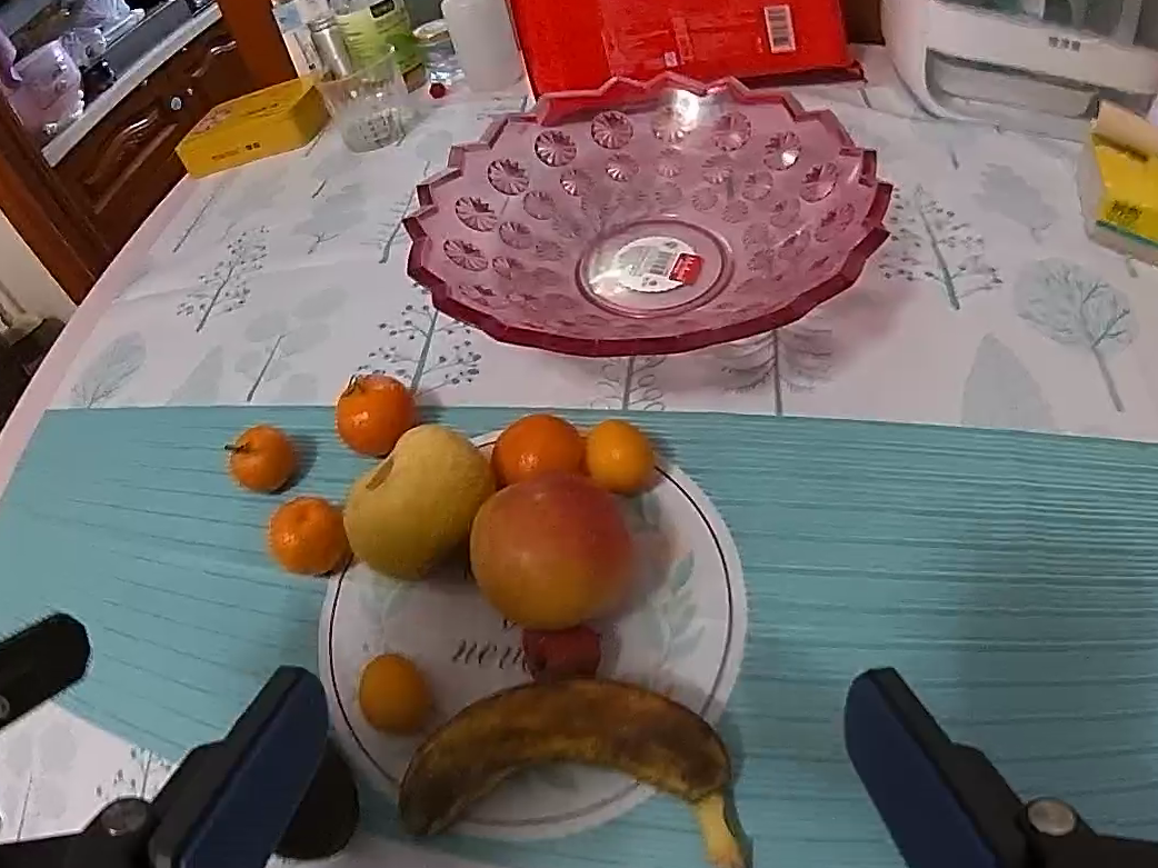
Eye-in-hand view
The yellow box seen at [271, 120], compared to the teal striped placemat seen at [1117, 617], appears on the left side in the image.
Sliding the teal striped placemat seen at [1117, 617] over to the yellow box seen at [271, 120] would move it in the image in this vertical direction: up.
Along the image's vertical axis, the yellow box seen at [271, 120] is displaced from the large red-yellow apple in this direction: up.
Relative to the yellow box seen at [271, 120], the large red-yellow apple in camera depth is closer.
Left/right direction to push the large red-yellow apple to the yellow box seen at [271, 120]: left.
